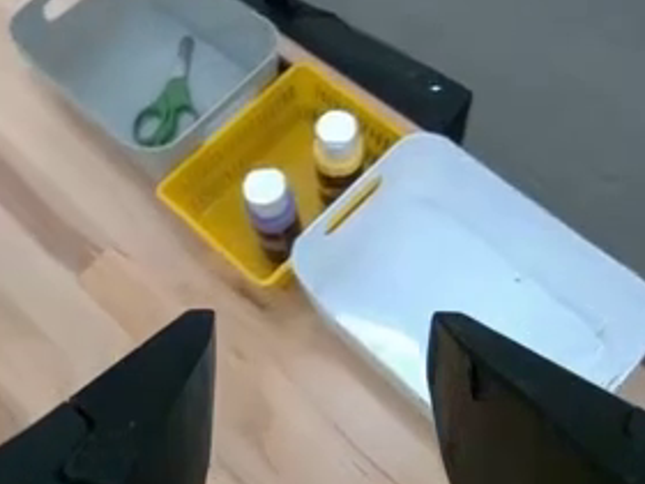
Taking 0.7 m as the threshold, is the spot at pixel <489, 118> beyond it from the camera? yes
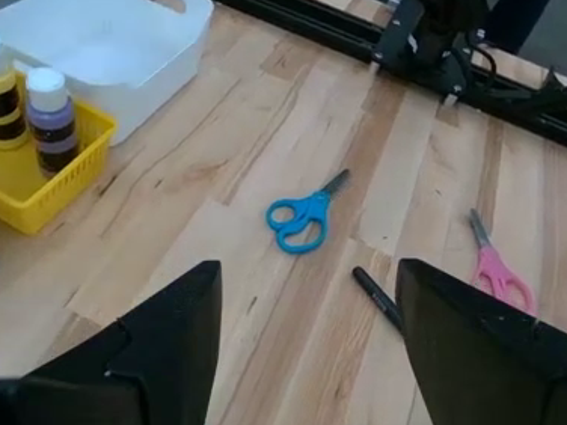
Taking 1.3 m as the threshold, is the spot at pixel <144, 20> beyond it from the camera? no
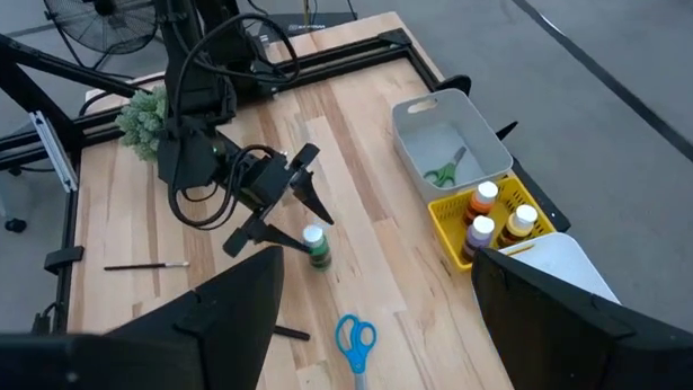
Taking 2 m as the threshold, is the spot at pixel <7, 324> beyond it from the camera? no
